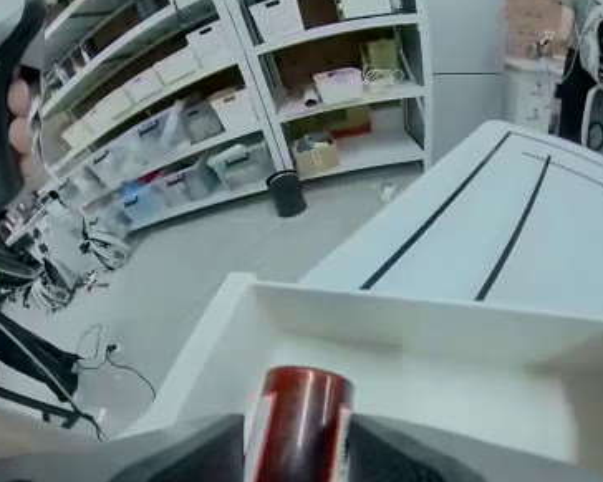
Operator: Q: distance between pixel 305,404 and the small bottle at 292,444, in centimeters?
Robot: about 1.8 centimeters
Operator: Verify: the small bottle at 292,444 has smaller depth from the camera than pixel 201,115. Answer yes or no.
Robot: yes
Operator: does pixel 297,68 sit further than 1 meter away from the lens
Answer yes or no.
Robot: yes
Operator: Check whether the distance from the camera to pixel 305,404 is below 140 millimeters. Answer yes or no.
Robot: yes
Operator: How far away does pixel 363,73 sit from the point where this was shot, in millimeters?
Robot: about 1460 millimeters
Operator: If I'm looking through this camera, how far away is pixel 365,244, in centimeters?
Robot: about 23.3 centimeters
